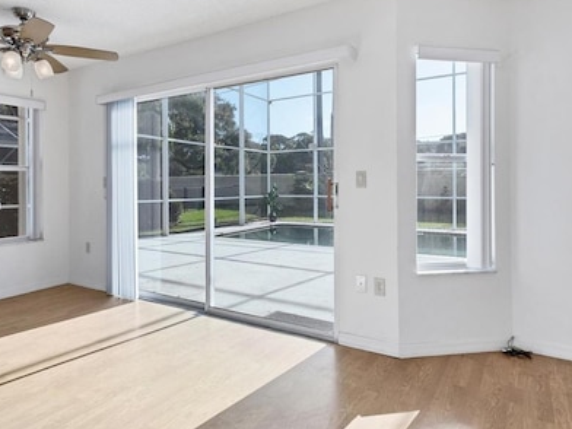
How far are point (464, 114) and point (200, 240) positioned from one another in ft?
8.50

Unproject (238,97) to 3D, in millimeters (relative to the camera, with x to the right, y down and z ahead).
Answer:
(-455, -1107, 3963)

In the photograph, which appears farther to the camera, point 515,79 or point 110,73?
point 110,73

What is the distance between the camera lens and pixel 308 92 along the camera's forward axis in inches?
143

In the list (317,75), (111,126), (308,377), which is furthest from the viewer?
(111,126)

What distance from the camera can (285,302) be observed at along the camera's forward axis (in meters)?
4.07

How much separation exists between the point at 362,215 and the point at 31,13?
3082 mm

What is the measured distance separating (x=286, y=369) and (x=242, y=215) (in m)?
1.56

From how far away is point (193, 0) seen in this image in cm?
319

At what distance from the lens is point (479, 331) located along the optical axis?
11.4 ft

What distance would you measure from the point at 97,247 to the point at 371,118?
3.48m

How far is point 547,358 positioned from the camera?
339cm

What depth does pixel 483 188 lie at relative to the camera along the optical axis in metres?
3.47

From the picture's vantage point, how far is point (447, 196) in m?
3.49

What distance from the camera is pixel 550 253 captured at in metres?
3.41

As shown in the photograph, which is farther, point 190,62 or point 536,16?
point 190,62

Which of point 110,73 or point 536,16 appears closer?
point 536,16

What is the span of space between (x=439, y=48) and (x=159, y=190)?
2.98 meters

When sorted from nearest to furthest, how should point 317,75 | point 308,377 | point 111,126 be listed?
point 308,377 → point 317,75 → point 111,126

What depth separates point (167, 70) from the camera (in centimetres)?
425

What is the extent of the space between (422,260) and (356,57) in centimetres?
160

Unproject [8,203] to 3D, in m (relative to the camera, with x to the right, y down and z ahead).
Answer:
(-3.16, -0.12, 4.57)

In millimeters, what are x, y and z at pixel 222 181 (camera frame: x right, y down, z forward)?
(-634, -329, 4175)
